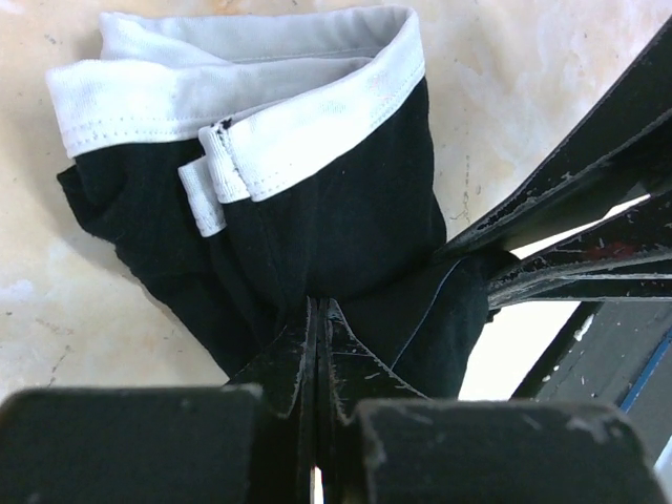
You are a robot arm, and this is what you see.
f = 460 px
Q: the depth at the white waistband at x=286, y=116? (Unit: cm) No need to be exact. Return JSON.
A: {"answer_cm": 11}
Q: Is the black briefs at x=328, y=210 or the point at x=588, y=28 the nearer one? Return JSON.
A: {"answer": "black briefs at x=328, y=210"}
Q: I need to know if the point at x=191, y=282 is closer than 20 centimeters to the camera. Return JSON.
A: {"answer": true}
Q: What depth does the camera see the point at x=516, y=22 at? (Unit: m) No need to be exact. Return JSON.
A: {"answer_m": 0.20}
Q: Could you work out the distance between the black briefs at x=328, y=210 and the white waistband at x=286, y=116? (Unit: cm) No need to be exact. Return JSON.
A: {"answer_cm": 4}
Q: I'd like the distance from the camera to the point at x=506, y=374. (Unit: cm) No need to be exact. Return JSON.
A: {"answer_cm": 22}
